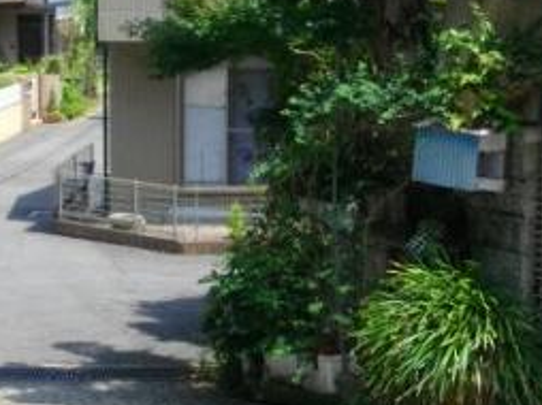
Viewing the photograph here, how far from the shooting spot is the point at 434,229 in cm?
932

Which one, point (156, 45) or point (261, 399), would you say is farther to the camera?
point (156, 45)

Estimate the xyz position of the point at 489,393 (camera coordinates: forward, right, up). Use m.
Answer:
(8.18, 1.34, -1.17)

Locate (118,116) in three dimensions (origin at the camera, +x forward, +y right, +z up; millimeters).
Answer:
(23877, -2742, 1556)

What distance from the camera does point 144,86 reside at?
23.6 meters

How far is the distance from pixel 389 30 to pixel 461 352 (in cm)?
300

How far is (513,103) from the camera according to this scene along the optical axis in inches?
345

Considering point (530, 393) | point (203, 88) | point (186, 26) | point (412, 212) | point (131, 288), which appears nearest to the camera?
point (530, 393)

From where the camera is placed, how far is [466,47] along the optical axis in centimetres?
869

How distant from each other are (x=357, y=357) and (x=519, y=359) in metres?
1.25

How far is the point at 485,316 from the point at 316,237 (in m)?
2.04

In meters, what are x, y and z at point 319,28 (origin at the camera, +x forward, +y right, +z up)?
(10.95, 0.40, 1.44)

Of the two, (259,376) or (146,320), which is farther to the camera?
(146,320)

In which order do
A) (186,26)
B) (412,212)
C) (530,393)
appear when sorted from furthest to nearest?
(186,26), (412,212), (530,393)

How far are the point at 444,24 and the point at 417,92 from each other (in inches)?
38.4

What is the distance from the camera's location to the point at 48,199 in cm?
2619

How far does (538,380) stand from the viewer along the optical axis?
8.24 meters

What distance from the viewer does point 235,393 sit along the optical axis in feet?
35.1

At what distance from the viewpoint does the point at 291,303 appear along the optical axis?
9924 mm

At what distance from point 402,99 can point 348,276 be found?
1465mm

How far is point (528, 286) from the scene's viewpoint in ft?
28.8

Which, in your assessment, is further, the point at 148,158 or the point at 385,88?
the point at 148,158

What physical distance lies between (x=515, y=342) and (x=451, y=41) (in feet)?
6.57
